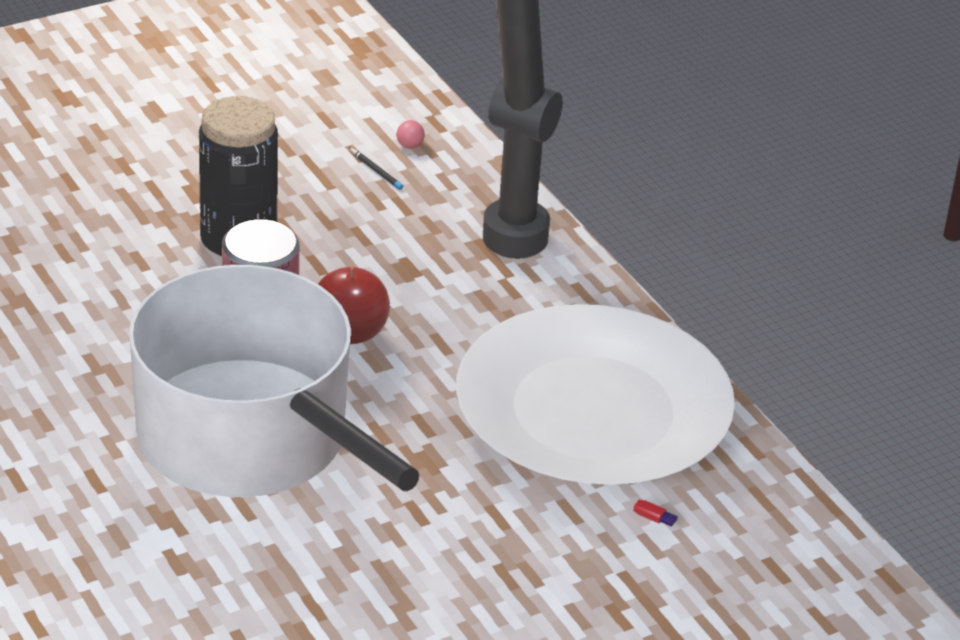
| range to the plug at (654,512) | 2.36 metres. |
| camera-to-point at (615,311) distance | 2.57 metres. |
| the pot at (243,359) distance to camera | 2.51 metres. |
| sensor-to-jar at (236,167) distance | 2.56 metres. |
| the ball at (410,134) camera range | 2.79 metres. |
| distance from the plug at (654,512) to the pot at (243,359) | 0.43 metres. |
| the point at (168,293) observed depth | 2.42 metres. |
| farther target (the point at (868,85), the point at (228,410)) | The point at (868,85). |
